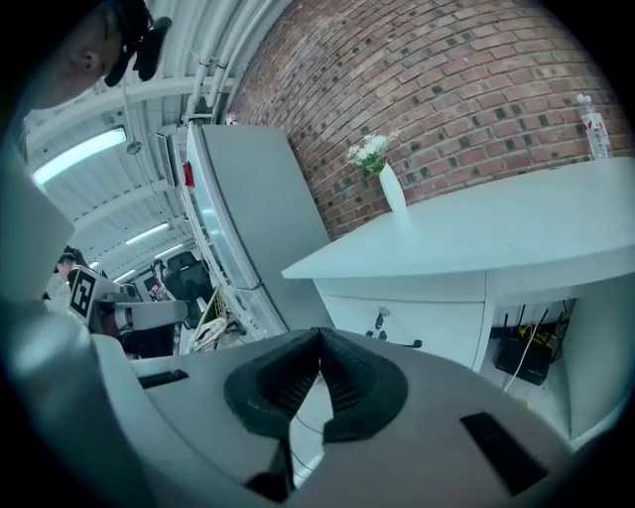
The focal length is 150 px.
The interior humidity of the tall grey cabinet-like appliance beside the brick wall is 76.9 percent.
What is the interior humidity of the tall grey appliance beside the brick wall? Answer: The interior humidity of the appliance is 76.9 percent.
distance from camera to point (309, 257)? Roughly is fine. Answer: 37 centimeters
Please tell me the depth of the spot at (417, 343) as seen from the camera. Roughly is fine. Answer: 22 centimeters
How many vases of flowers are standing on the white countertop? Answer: There is one vase of flowers on the countertop.
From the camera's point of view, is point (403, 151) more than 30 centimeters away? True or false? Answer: true
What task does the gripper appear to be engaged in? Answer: Holding a pale, glossy object.
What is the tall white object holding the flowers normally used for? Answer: It is normally used for holding and displaying flowers.
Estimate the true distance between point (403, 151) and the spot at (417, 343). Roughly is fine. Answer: 70 centimeters
